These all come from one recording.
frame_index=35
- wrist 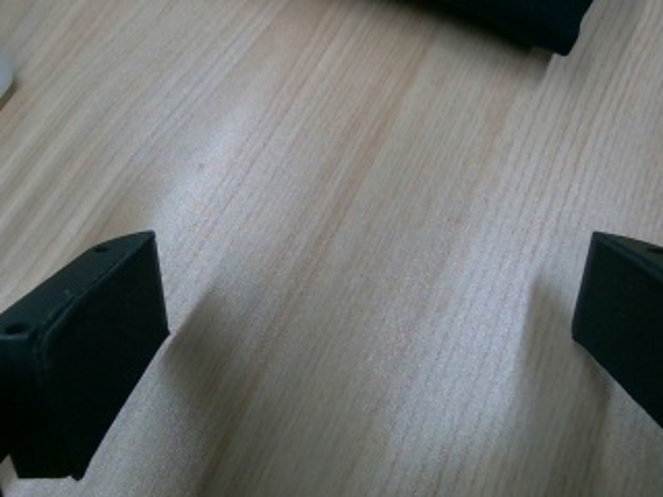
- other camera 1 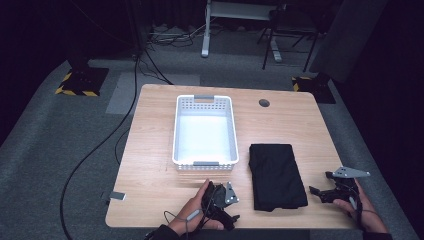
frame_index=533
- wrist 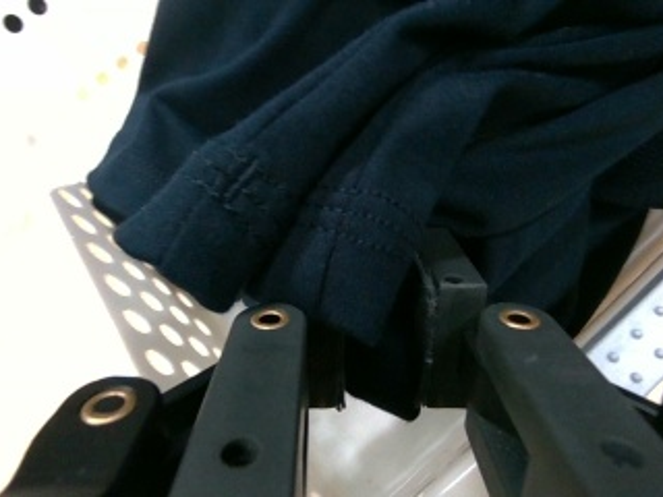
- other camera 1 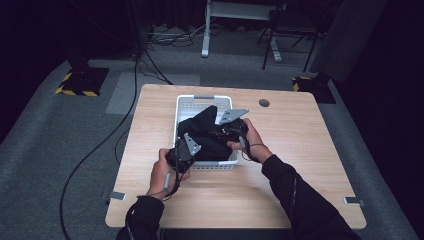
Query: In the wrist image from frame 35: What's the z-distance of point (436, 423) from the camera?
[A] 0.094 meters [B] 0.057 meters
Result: A
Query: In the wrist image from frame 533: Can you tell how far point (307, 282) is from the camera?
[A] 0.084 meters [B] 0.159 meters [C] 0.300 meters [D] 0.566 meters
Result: A
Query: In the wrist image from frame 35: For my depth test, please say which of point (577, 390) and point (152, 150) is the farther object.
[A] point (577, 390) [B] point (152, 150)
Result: B
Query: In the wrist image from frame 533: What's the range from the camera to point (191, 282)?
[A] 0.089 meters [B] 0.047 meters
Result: A
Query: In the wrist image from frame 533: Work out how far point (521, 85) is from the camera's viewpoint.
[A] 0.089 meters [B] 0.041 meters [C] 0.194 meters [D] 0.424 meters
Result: A
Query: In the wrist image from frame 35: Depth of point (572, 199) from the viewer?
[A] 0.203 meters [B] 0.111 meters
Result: B
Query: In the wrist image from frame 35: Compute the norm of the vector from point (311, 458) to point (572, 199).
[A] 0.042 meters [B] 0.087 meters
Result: B
